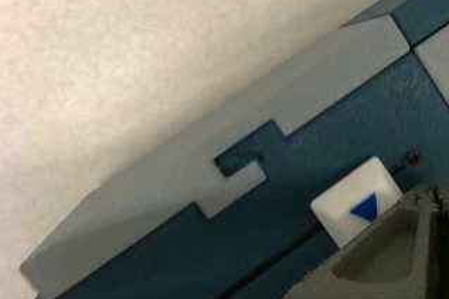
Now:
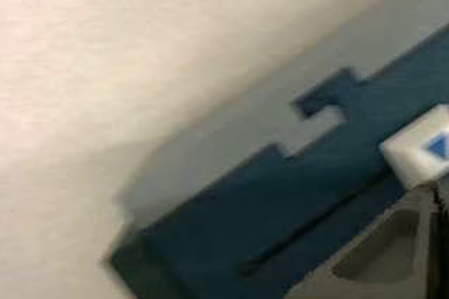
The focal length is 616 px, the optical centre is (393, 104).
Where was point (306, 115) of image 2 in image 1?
[229, 172]
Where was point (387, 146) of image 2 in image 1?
[315, 204]
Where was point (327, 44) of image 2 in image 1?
[252, 95]
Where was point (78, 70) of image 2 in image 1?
[9, 110]
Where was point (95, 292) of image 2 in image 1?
out of view
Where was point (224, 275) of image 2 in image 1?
out of view
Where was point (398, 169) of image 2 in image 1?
[328, 226]
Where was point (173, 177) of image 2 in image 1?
[83, 244]
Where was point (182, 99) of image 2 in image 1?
[121, 138]
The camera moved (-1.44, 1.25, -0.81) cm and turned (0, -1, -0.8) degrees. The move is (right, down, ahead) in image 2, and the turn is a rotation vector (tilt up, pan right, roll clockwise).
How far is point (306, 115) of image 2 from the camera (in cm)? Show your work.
Match in image 1: (229, 172)
Lens distortion: small
Without the rotation = (229, 172) rotated by (0, 1, 0.8) degrees = (240, 169)
Disparity in x = 240 - 306 = -66 px
Pixels from centre = 240 - 393 = -153 px
Depth = (focal length × move right - pixels from centre × move ahead) / disparity = (616 × (-1.44) - (-153) × (-0.81)) / (-66) = (-887.04 - 123.93) / (-66) = -1010.97 / (-66) = 15.3 cm
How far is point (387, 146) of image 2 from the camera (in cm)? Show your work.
Match in image 1: (315, 204)
Lens distortion: small
Without the rotation = (315, 204) rotated by (0, 1, 0.8) degrees = (325, 203)
Disparity in x = 325 - 387 = -62 px
Pixels from centre = 325 - 393 = -68 px
Depth = (focal length × move right - pixels from centre × move ahead) / disparity = (616 × (-1.44) - (-68) × (-0.81)) / (-62) = (-887.04 - 55.08) / (-62) = -942.12 / (-62) = 15.2 cm
